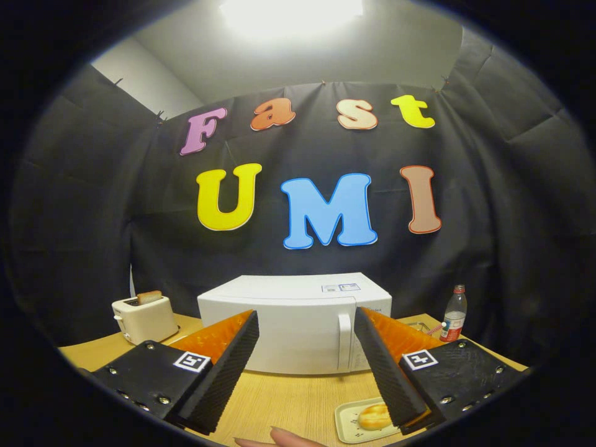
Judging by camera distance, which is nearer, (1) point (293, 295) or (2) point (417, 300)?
(1) point (293, 295)

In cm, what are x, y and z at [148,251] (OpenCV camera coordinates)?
(-73.5, 14.8, 79.2)

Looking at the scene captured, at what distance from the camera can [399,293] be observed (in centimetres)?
62.4

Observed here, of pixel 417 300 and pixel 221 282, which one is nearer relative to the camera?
pixel 417 300

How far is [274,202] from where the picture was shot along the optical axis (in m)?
0.77

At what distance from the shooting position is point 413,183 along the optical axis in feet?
2.22

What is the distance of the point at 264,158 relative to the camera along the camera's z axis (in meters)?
0.81

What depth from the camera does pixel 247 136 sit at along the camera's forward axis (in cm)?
85.8

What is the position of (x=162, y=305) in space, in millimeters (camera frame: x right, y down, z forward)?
(-450, 298, 505)

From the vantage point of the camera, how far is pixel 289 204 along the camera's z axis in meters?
0.76

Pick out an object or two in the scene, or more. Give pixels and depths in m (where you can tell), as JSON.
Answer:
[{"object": "wooden table", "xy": [283, 403]}, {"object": "cream toaster", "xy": [143, 318]}, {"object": "small pale tray", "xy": [348, 425]}, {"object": "clear bottle", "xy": [454, 315]}, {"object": "white microwave", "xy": [295, 323], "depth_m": 0.334}, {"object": "bun", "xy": [374, 416]}]

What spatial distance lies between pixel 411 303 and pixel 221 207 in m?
0.86

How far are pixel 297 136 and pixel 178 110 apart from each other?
1781 mm

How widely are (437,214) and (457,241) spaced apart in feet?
0.47

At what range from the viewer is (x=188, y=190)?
32.67 inches

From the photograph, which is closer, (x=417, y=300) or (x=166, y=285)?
(x=417, y=300)

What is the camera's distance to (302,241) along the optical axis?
72.2 cm

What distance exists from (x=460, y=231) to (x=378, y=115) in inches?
26.91
